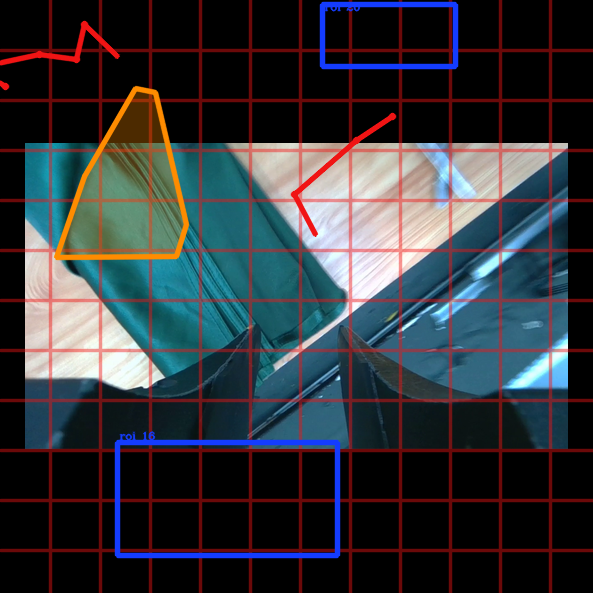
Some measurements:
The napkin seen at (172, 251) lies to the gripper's left.
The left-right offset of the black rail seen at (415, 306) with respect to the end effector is 10.8 centimeters right.
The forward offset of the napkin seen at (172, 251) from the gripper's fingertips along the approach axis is 9.1 centimeters.
